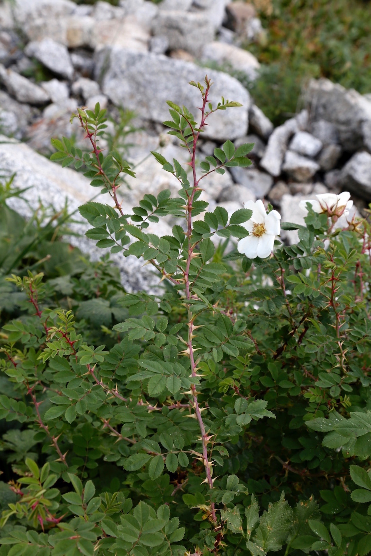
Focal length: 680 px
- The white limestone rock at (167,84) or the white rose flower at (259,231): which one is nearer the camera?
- The white rose flower.
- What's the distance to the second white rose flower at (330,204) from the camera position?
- 60.0cm.
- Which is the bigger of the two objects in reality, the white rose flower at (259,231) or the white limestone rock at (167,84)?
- The white limestone rock.
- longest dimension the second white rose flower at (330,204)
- 4.7cm.
